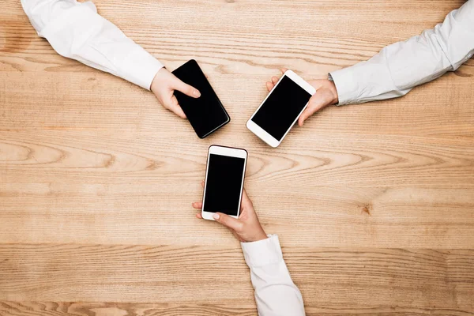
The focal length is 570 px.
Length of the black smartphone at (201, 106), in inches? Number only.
5.6
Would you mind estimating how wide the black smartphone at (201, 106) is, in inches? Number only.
2.8
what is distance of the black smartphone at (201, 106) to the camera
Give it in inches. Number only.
42.8
